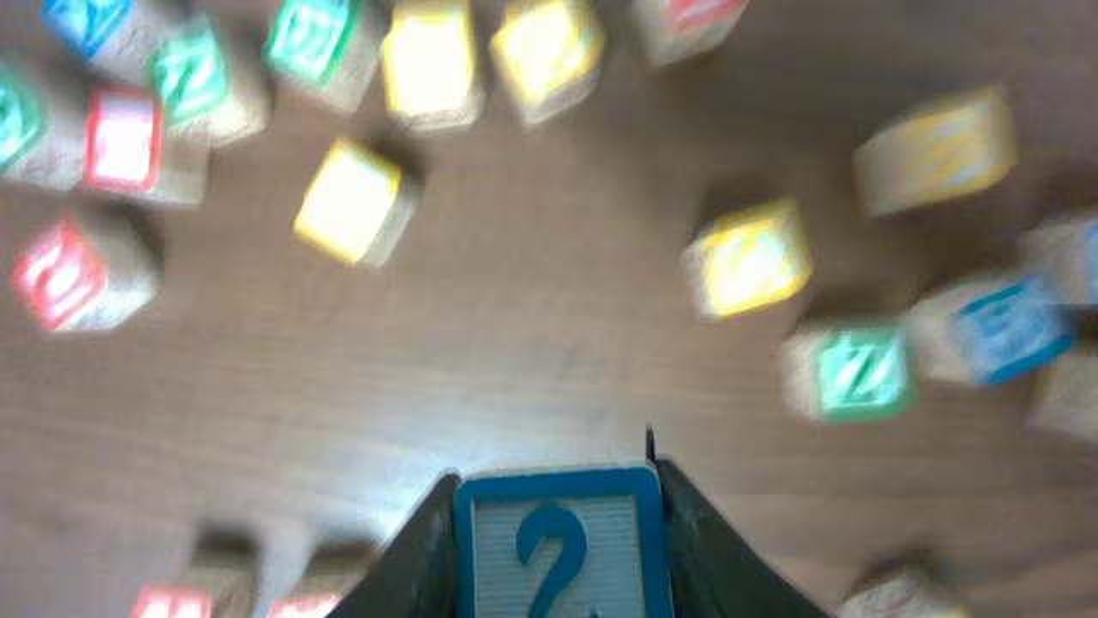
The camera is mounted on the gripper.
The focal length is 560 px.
Is the yellow block at column 748, row 258's width under 2 centimeters? nope
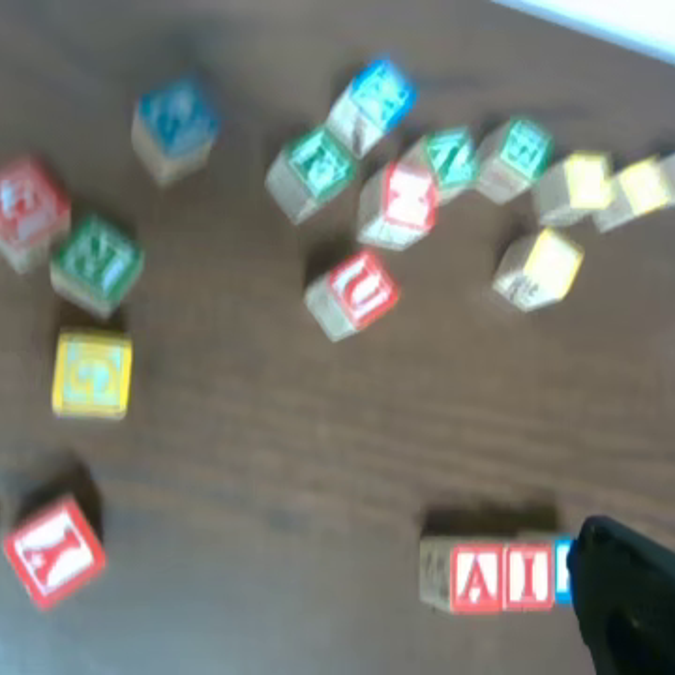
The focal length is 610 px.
Is the green-edged block at column 96, row 263's width under 1.6 centimeters? nope
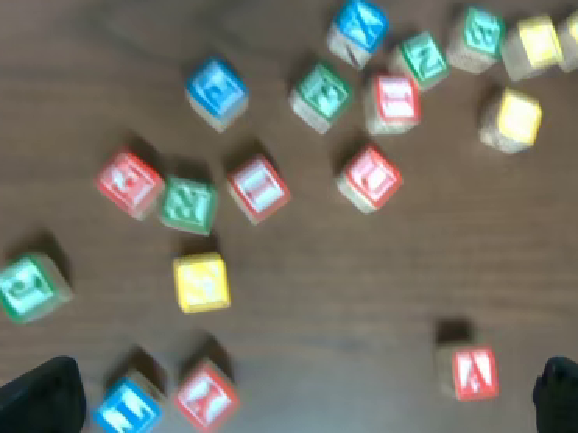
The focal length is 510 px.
Is the blue block at column 131, row 413's width under 2 centimeters? nope
